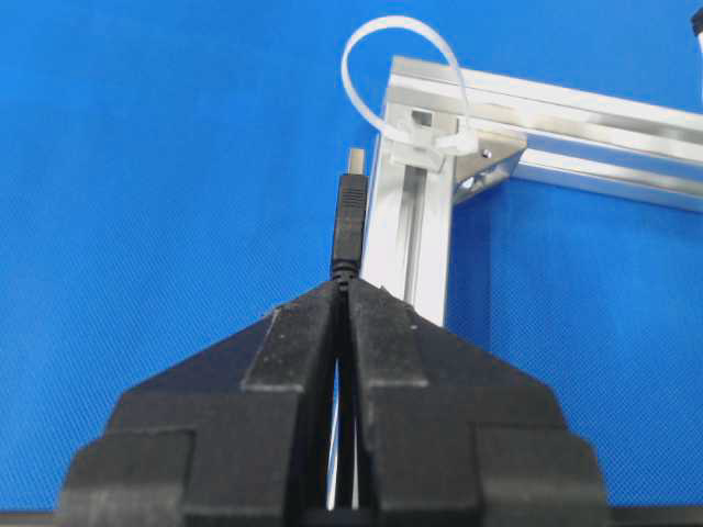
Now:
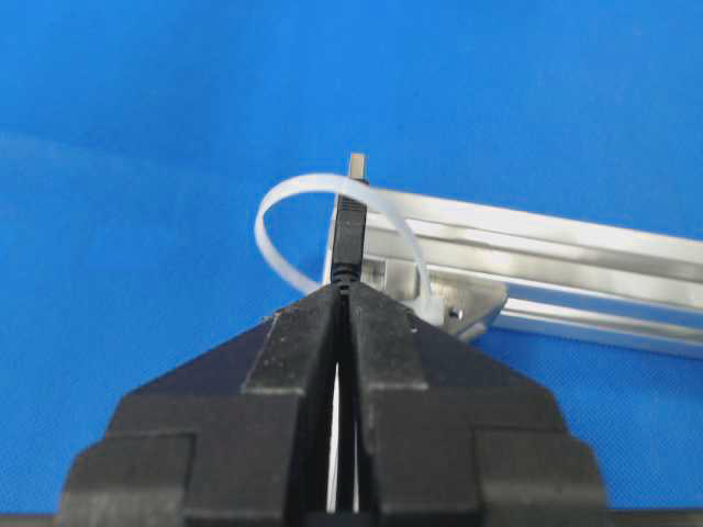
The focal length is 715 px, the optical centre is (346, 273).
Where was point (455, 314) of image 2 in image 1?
[485, 155]
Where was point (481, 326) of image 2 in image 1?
[503, 173]
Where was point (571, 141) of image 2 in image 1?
[587, 43]
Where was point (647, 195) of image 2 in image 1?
[651, 86]
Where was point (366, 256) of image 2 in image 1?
[413, 110]
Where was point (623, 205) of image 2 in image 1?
[629, 93]
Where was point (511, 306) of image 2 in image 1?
[529, 158]
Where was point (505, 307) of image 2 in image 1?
[524, 158]
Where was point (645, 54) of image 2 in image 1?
out of view
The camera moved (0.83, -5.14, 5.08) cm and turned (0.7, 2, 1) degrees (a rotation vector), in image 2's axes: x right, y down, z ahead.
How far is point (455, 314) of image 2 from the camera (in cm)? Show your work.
In image 1: (485, 155)
Lens distortion: small
Without the rotation = (485, 155) rotated by (-0.7, -2, -1) degrees = (457, 162)
Parallax in y = 162 - 314 = -152 px
Pixels from centre = 162 - 273 = -111 px
Depth = (focal length × move down - pixels from centre × move ahead) / parallax = (715 × (-5.14) - (-111) × 5.08) / (-152) = (-3675.1 - (-563.88)) / (-152) = -3111.22 / (-152) = 20.5 cm
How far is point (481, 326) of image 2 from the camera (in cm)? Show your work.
In image 1: (503, 173)
Lens distortion: small
Without the rotation = (503, 173) rotated by (-0.7, -2, -1) degrees = (475, 180)
Parallax in y = 180 - 326 = -146 px
Pixels from centre = 180 - 273 = -93 px
Depth = (focal length × move down - pixels from centre × move ahead) / parallax = (715 × (-5.14) - (-93) × 5.08) / (-146) = (-3675.1 - (-472.44)) / (-146) = -3202.66 / (-146) = 21.9 cm
